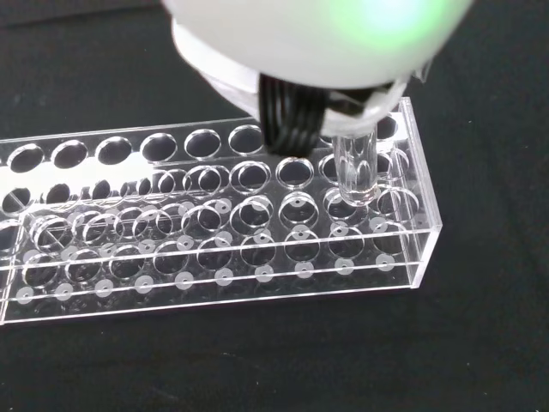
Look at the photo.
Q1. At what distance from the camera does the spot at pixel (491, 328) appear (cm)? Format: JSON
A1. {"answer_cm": 28.7}

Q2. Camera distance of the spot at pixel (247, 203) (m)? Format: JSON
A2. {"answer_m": 0.309}

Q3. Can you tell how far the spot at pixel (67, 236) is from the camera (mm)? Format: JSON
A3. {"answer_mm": 317}

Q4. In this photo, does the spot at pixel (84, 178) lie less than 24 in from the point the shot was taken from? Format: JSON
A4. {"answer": true}

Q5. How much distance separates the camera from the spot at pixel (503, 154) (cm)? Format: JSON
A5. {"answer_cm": 34.4}

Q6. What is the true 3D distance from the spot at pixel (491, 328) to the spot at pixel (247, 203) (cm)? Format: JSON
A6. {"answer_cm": 15.2}

